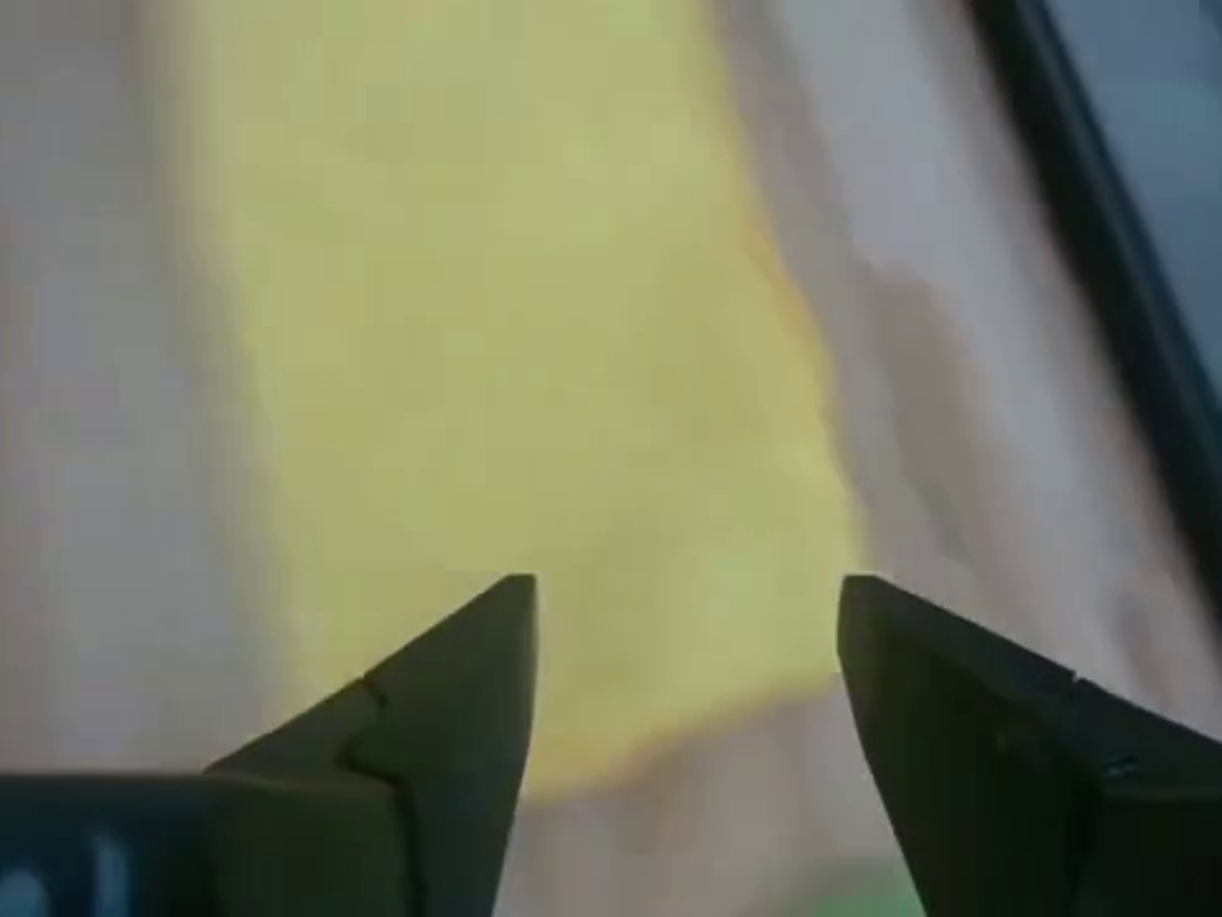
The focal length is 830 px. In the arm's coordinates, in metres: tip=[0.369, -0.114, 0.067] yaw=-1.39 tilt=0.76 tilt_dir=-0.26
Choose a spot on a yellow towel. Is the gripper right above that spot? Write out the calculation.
Yellow towel: at (520, 327)
Where the gripper would land: (519, 656)
Offset right in the picture ≈ -0.003 m
Offset up in the picture ≈ 0.080 m
Picture right, in the arm's axes = (cos(yaw), sin(yaw)) = (cos(-1.39), sin(-1.39)) = (0.180, -0.984)
Picture up, in the arm's axes = (-sin(yaw), cos(yaw)) = (0.984, 0.180)
Move = offset right * picture right + offset up * picture up = -0.003 * (0.180, -0.984) + 0.080 * (0.984, 0.180) = (0.078, 0.017) m
Target = tip + move = (0.369, -0.114) + (0.078, 0.017) = (0.447, -0.097) m
Distance to move = sqrt(0.078^2 + 0.017^2) = 0.080 m
Lined up (within 0.02 m)? 0.080 >= 0.02, so no
